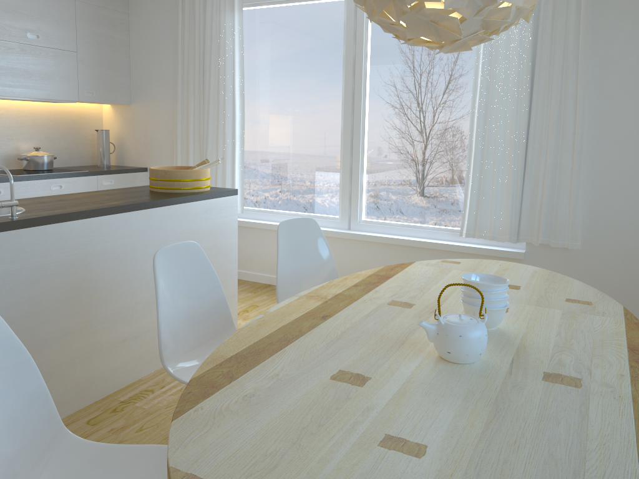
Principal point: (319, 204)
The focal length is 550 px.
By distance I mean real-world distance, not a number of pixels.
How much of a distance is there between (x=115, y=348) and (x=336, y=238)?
2.11 meters

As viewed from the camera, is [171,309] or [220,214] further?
[220,214]

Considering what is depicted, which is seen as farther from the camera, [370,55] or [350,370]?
[370,55]

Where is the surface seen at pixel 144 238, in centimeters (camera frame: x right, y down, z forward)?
(-92, 18, 291)

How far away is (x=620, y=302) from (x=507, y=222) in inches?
34.2

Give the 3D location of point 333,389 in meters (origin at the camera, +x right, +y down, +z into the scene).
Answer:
(0.03, 0.44, 1.32)

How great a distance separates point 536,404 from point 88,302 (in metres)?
2.09

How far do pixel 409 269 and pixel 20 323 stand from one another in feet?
5.53

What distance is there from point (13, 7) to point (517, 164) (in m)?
3.91

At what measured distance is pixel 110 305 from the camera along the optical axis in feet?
9.00

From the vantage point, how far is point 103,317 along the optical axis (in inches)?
107

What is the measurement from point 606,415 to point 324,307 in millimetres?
947

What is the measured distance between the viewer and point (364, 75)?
431 centimetres

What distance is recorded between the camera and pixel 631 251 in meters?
3.53

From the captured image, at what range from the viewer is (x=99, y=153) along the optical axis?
17.4ft

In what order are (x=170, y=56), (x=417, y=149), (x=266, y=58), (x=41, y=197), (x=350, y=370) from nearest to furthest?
(x=350, y=370), (x=41, y=197), (x=417, y=149), (x=266, y=58), (x=170, y=56)

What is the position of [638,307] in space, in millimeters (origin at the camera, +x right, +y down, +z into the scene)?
(2046, 657, 3540)

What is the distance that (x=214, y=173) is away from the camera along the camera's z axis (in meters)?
4.84

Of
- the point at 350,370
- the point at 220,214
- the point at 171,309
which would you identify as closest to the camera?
the point at 350,370

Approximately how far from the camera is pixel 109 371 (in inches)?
109

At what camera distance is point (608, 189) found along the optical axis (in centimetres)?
355

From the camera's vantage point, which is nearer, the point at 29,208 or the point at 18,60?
the point at 29,208

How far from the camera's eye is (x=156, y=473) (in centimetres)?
141
